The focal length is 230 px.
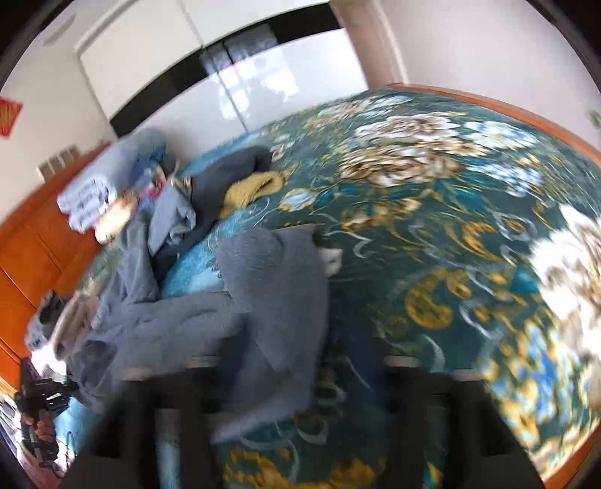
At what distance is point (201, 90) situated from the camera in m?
1.289

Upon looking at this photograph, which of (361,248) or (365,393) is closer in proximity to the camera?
(365,393)

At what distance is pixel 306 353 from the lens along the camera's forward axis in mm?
155

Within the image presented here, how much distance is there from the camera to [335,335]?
0.614 feet

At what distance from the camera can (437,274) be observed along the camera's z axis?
0.184 meters

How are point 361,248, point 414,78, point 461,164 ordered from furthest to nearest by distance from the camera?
point 414,78 > point 461,164 > point 361,248

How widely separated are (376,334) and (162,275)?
1.326ft

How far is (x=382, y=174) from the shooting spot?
34.1 cm

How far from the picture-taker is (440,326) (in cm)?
15.2

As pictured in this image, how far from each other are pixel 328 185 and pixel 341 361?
0.297 m

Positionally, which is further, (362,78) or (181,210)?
(362,78)

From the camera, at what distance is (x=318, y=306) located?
183mm

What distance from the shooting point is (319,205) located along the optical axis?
34.3cm

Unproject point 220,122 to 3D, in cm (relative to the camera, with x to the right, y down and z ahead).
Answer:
(-61.2, -105.1, 148.7)

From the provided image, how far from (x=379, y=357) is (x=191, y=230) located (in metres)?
0.393

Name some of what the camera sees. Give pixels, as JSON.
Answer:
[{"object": "orange wooden headboard", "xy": [30, 245]}]

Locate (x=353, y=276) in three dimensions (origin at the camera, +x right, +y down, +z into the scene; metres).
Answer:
(0.054, 0.018, 0.225)

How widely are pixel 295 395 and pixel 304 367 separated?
0.022 meters
